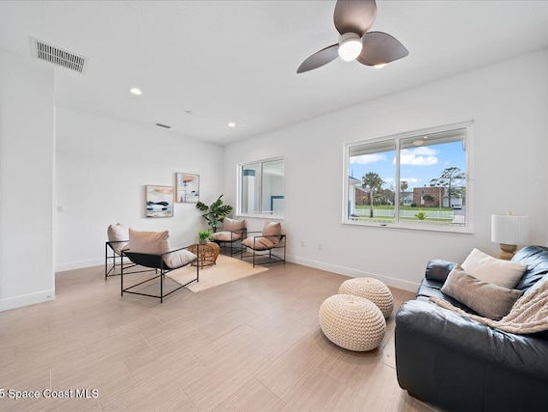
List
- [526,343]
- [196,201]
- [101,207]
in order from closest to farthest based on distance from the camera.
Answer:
[526,343] → [101,207] → [196,201]

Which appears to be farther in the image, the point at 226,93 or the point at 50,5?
the point at 226,93

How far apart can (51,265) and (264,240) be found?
10.3ft

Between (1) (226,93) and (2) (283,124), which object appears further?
(2) (283,124)

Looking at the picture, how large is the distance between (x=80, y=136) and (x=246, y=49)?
12.4 feet

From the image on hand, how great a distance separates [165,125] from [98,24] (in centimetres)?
290

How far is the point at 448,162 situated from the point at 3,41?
5462mm

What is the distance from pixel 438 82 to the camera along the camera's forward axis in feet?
9.88

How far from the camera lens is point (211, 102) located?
383 centimetres

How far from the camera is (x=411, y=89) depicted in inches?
127

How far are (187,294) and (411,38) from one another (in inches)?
155

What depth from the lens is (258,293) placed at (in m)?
3.14

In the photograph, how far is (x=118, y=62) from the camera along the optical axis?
2.75 m

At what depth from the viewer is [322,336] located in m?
2.16

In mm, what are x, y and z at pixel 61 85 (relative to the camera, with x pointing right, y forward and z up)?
(-3073, 3312, 1739)

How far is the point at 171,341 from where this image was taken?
207 cm

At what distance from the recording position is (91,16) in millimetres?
2099

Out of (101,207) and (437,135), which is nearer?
(437,135)

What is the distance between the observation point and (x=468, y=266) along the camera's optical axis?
209cm

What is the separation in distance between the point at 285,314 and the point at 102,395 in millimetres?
1655

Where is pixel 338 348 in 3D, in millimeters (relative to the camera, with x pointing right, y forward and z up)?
(568, 1977, -1250)

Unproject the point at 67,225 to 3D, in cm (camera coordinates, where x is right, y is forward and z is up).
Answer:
(-373, 415, -35)

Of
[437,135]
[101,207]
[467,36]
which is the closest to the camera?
[467,36]
